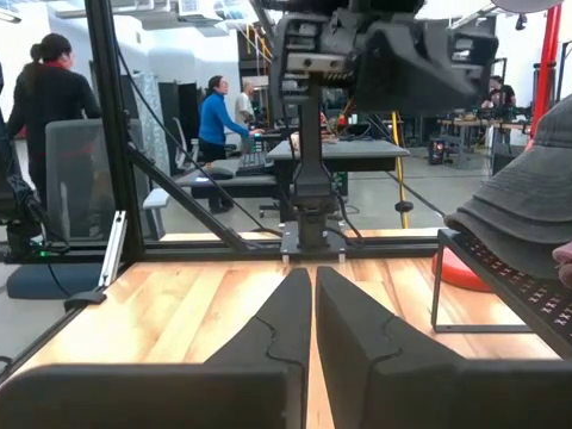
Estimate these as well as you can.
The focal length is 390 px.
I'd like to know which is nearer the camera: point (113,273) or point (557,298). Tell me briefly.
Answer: Should be point (557,298).
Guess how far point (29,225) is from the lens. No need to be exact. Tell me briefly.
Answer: Roughly 783 millimeters.
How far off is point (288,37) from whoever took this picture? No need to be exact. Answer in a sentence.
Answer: It's about 258 millimeters away.
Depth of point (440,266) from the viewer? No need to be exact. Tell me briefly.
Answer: 521 millimeters, roughly.
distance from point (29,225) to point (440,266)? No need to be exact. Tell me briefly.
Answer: Best guess: 786 millimeters.
